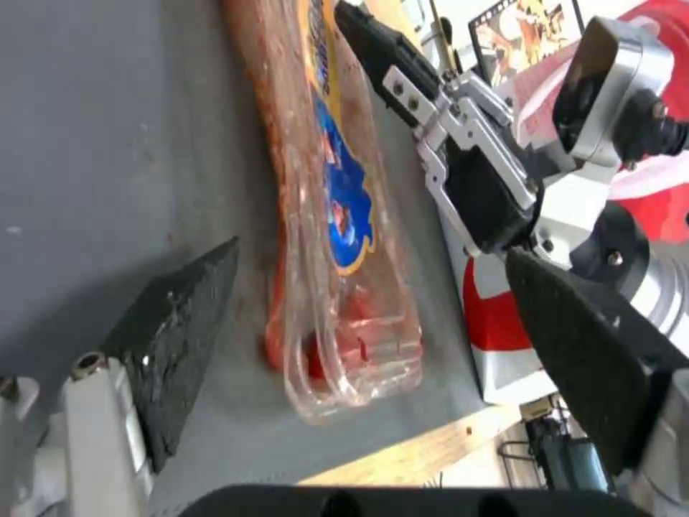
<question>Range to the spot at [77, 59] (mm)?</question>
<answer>I'd estimate 105 millimeters.</answer>
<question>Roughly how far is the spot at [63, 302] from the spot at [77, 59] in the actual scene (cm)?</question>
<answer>I get 5.8 centimeters.</answer>
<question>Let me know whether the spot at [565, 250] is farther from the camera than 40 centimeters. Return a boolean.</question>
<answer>false</answer>
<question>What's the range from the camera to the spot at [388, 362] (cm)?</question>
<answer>The depth is 15.3 centimeters.</answer>
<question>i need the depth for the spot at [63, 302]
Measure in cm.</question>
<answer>Roughly 8.7 centimeters from the viewpoint.</answer>
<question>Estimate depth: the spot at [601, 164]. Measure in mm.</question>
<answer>167 millimeters or so.</answer>
